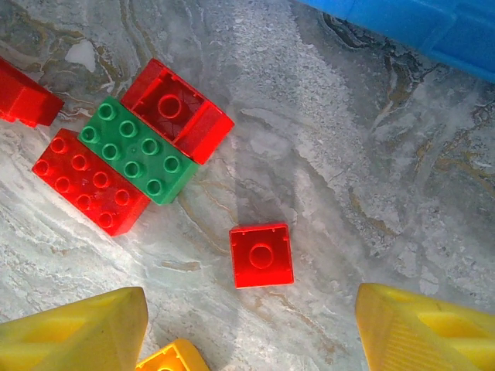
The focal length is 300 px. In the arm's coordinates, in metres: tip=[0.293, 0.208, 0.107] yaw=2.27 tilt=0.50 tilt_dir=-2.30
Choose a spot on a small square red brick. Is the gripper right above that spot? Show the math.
Small square red brick: pixel (262, 256)
Spot straight below the gripper: (261, 257)
Offset right in the image ~ 0.001 m
Offset up in the image ~ 0.002 m
Image right, in the arm's axes = (cos(yaw), sin(yaw)) = (cos(2.27), sin(2.27)) = (-0.644, 0.765)
Image up, in the arm's axes = (-sin(yaw), cos(yaw)) = (-0.765, -0.644)
Move = offset right * image right + offset up * image up = 0.001 * (-0.644, 0.765) + 0.002 * (-0.765, -0.644) = (-0.002, -0.001) m
New position = tip + move = (0.293, 0.208) + (-0.002, -0.001) = (0.291, 0.207) m
Length of the move = sqrt((-0.002)**2 + (-0.001)**2) = 0.002 m
Lined up (within 0.02 m)? 0.002 < 0.02, so yes
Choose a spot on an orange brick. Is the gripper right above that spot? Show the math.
Orange brick: pixel (174, 358)
Spot straight below the gripper: (261, 257)
Offset right in the image ~ -0.050 m
Offset up in the image ~ -0.056 m
Image right, in the arm's axes = (cos(yaw), sin(yaw)) = (cos(2.27), sin(2.27)) = (-0.644, 0.765)
Image up, in the arm's axes = (-sin(yaw), cos(yaw)) = (-0.765, -0.644)
Move = offset right * image right + offset up * image up = -0.050 * (-0.644, 0.765) + (-0.056) * (-0.765, -0.644) = (0.075, -0.002) m
New position = tip + move = (0.293, 0.208) + (0.075, -0.002) = (0.368, 0.206) m
Length of the move = sqrt(0.075**2 + (-0.002)**2) = 0.075 m
Lined up (within 0.02 m)? 0.075 >= 0.02, so no
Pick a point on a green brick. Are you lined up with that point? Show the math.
Green brick: pixel (135, 158)
Spot straight below the gripper: (261, 257)
Offset right in the image ~ -0.069 m
Offset up in the image ~ 0.056 m
Image right, in the arm's axes = (cos(yaw), sin(yaw)) = (cos(2.27), sin(2.27)) = (-0.644, 0.765)
Image up, in the arm's axes = (-sin(yaw), cos(yaw)) = (-0.765, -0.644)
Move = offset right * image right + offset up * image up = -0.069 * (-0.644, 0.765) + 0.056 * (-0.765, -0.644) = (0.002, -0.089) m
New position = tip + move = (0.293, 0.208) + (0.002, -0.089) = (0.295, 0.119) m
Length of the move = sqrt(0.002**2 + (-0.089)**2) = 0.089 m
Lined up (within 0.02 m)? 0.089 >= 0.02, so no
